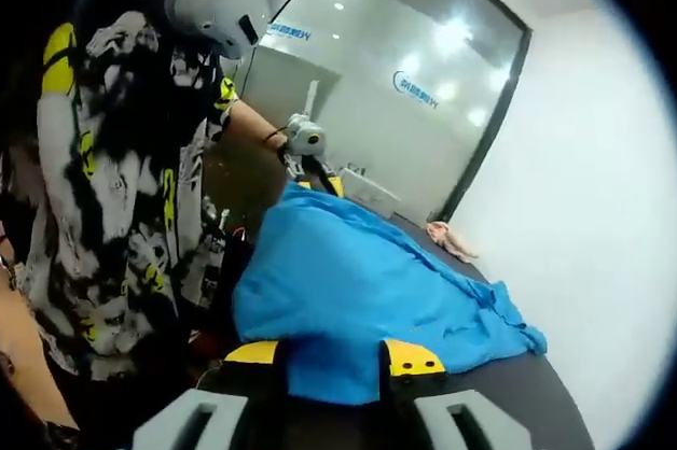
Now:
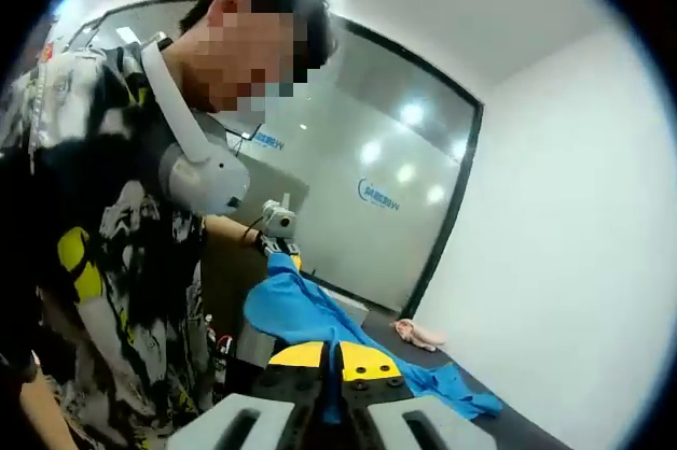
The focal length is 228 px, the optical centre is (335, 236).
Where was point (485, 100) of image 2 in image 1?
[534, 26]
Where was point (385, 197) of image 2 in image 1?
[422, 92]
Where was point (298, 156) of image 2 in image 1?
[330, 47]
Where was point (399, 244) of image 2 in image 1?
[437, 145]
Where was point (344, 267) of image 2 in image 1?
[377, 161]
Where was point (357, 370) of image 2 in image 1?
on the gripper
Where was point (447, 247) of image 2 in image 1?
[487, 159]
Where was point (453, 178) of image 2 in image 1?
[497, 91]
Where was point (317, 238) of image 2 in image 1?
[349, 128]
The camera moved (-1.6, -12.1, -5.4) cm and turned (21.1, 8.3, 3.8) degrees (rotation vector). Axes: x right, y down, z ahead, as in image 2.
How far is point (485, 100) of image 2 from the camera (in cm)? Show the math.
Same point in image 1: (534, 26)
Lens distortion: too large to triangulate
Estimated depth ≈ 116.0 cm
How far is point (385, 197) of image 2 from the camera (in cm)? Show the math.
Same point in image 1: (422, 92)
Lens distortion: too large to triangulate
Estimated depth ≈ 110.7 cm
